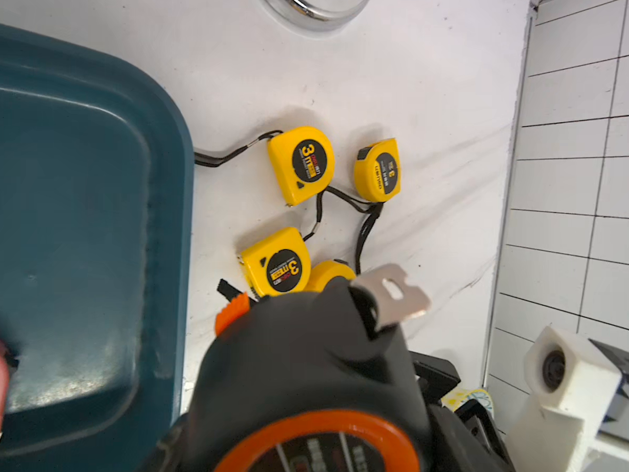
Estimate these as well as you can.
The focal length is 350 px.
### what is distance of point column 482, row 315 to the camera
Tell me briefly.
22.7 in from the camera.

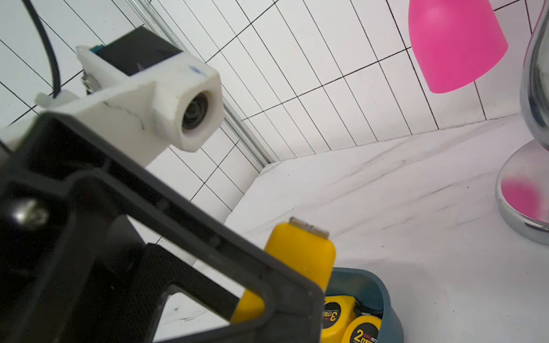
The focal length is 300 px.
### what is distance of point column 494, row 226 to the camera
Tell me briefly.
12.4 in from the camera.

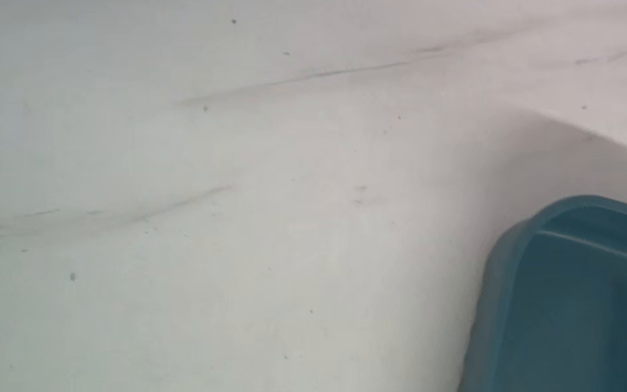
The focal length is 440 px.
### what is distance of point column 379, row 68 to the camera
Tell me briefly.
10.5 in from the camera.

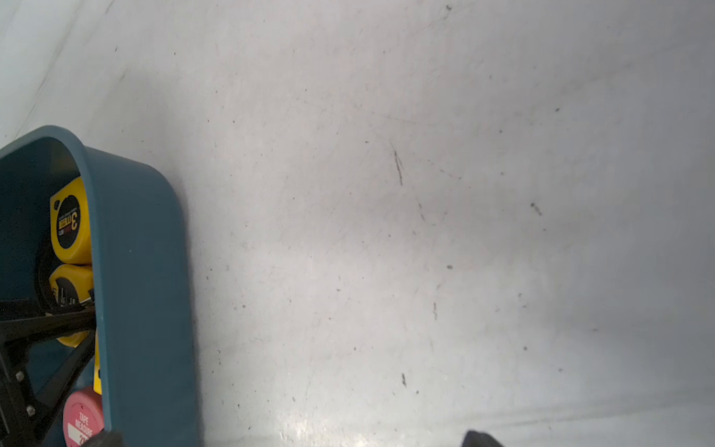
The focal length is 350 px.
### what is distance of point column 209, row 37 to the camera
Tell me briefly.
8.0 in from the camera.

